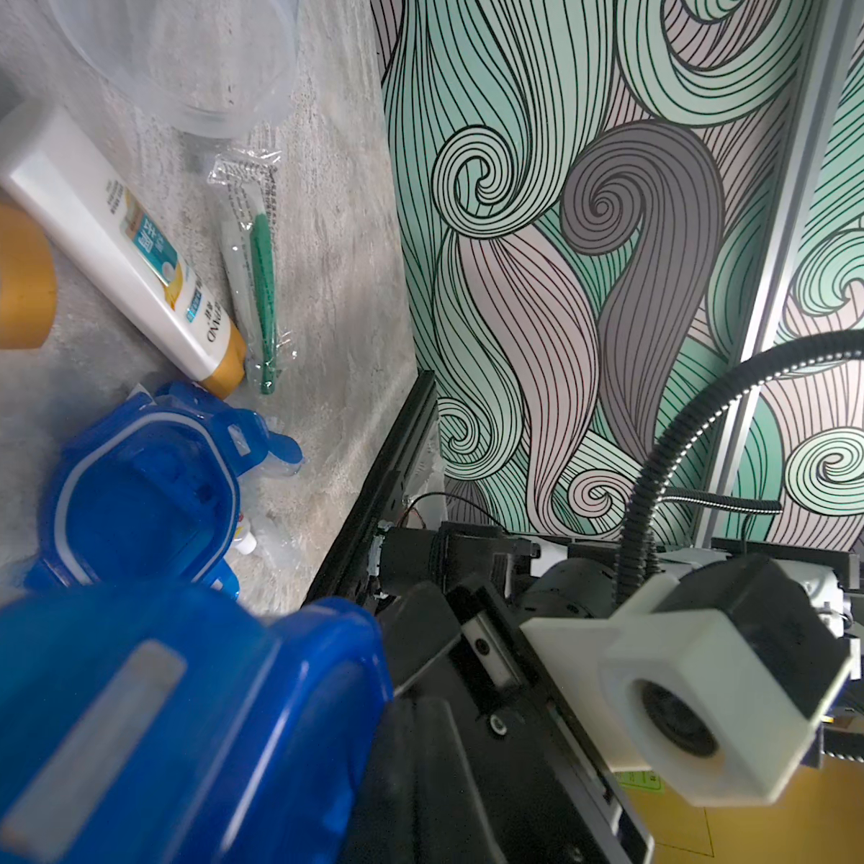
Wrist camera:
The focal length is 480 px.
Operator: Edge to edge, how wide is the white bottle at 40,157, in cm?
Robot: 3.1 centimeters.
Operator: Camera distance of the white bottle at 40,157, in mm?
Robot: 147 millimeters.
